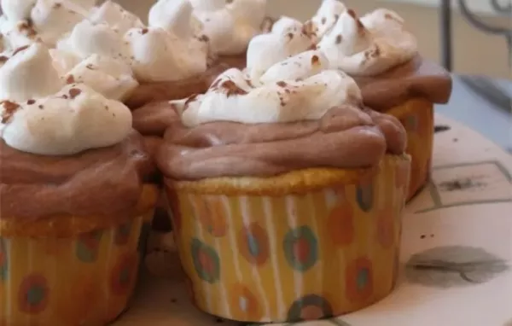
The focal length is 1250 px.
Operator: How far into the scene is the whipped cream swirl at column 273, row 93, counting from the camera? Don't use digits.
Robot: thirty-five centimetres
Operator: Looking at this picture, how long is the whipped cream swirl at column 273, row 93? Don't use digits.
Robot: five centimetres
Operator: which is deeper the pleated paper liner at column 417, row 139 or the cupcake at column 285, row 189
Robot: the pleated paper liner
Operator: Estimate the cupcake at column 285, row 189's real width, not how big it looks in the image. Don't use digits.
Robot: seven centimetres
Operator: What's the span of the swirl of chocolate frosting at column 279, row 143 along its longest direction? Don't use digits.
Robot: seven centimetres
